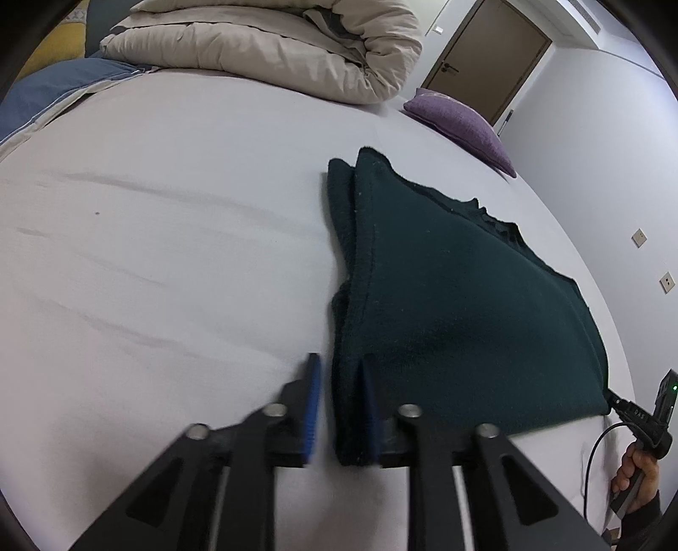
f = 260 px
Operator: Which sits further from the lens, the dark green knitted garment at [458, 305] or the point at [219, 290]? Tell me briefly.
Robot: The dark green knitted garment at [458, 305], by depth.
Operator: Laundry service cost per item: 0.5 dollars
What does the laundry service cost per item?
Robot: 0.5 dollars
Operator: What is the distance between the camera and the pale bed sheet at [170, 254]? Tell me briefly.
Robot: Maybe 0.124 m.
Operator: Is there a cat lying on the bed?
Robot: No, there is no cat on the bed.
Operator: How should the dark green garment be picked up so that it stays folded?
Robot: Grip all the folded layers together and lift it slowly.
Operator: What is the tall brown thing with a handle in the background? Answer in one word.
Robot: Door
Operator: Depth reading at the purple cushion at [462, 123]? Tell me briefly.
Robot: I'd say 0.607 m.
